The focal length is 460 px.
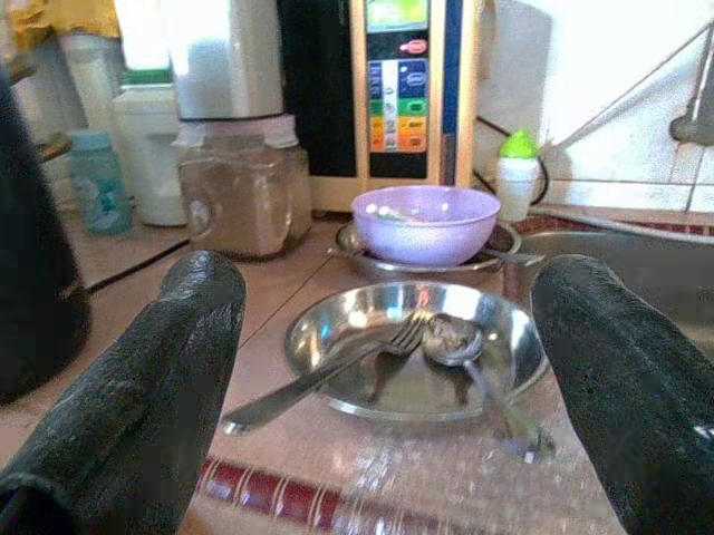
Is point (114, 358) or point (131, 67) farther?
point (131, 67)

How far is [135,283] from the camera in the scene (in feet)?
1.433

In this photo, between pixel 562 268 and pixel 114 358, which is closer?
pixel 114 358

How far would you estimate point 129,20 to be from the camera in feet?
1.781

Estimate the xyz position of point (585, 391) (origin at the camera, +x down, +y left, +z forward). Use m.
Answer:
(0.022, -0.040, 0.080)

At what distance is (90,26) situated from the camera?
2.088 feet

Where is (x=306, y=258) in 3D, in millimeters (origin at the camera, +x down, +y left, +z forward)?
(-10, 59, 482)

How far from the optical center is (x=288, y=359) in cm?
26.8

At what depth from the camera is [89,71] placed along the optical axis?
0.655 metres

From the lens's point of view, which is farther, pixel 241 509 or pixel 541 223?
pixel 541 223

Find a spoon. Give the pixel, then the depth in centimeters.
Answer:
(462, 358), 29.6 centimeters

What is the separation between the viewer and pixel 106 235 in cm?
57.2

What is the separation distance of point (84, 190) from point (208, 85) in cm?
25.1

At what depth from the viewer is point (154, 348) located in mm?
67

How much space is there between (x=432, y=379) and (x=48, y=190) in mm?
287

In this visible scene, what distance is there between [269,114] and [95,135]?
0.803 feet

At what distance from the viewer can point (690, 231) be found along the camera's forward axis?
1.776 feet

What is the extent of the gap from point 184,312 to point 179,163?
41.5cm

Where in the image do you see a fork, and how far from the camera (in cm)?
[324,373], 27.0 cm
